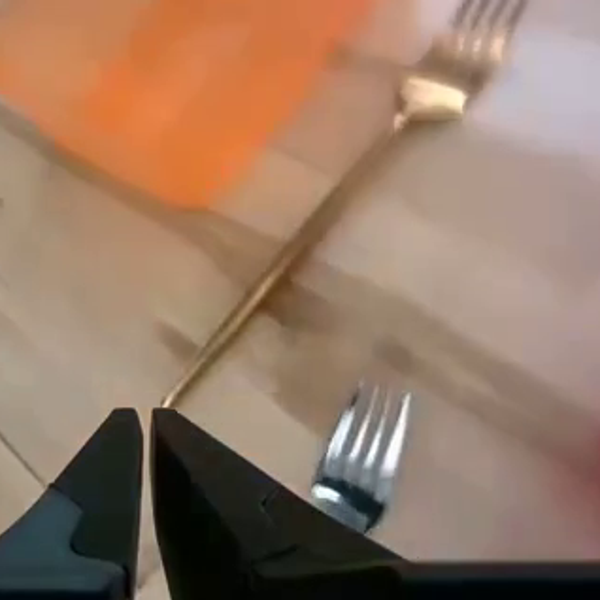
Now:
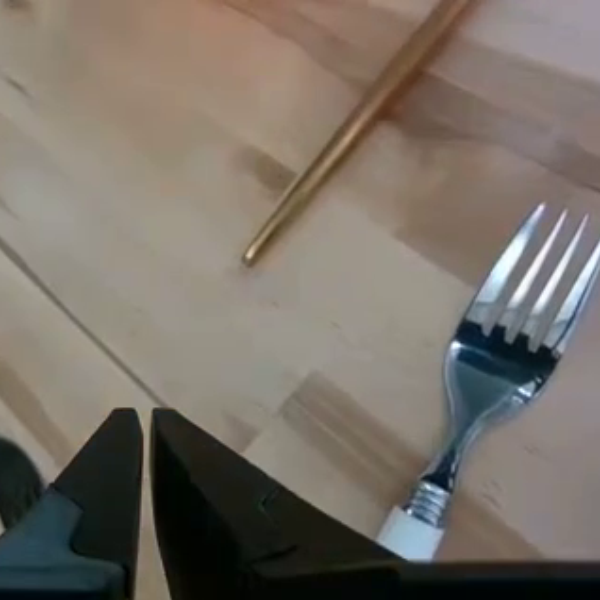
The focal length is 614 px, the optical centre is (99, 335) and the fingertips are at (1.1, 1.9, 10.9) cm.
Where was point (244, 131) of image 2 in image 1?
[161, 311]
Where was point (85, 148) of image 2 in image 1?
[39, 315]
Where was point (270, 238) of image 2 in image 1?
[181, 394]
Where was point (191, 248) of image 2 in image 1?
[119, 400]
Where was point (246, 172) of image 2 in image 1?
[161, 343]
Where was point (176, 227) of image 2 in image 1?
[107, 383]
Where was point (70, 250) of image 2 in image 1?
[20, 397]
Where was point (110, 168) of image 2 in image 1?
[57, 333]
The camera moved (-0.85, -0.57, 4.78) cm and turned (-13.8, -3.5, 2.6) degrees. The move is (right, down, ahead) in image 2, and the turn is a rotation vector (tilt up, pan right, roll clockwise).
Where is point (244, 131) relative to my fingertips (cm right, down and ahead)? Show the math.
In image 1: (161, 311)
Lens distortion: small
Without the rotation = (161, 311) rotated by (13.8, 3.5, -2.6) degrees = (198, 154)
Parallax in x = 198 - 244 = -46 px
Pixels from centre = 198 - 99 = 99 px
Depth = (focal length * move right - pixels from centre * move ahead) / parallax = (614 * (-0.85) - 99 * 4.78) / (-46) = (-521.9 - 473.22) / (-46) = -995.12 / (-46) = 21.6 cm
Right of the camera = (x - centre x) * depth / focal length = (244 - 99) * 21.6 / 614 = 5.1 cm
Down from the camera = (y - centre y) * depth / focal length = (131 - 335) * 21.6 / 614 = -7.2 cm
Offset = (right, down, depth) - fingertips = (5.1, -7.2, 21.6) - (1.1, 1.9, 10.9) = (4.0, -9.1, 10.7) cm
If I closed now, would that point be between the fingertips? no
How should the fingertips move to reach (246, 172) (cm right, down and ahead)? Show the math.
In image 1: (161, 343)
Lens distortion: small
Without the rotation = (161, 343) rotated by (13.8, 3.5, -2.6) degrees = (198, 188)
Parallax in x = 198 - 246 = -48 px
Pixels from centre = 198 - 99 = 99 px
Depth = (focal length * move right - pixels from centre * move ahead) / parallax = (614 * (-0.85) - 99 * 4.78) / (-48) = (-521.9 - 473.22) / (-48) = -995.12 / (-48) = 20.7 cm
Right of the camera = (x - centre x) * depth / focal length = (246 - 99) * 20.7 / 614 = 5.0 cm
Down from the camera = (y - centre y) * depth / focal length = (172 - 335) * 20.7 / 614 = -5.5 cm
Offset = (right, down, depth) - fingertips = (5.0, -5.5, 20.7) - (1.1, 1.9, 10.9) = (3.9, -7.4, 9.8) cm
If I closed now, would that point be between the fingertips? no
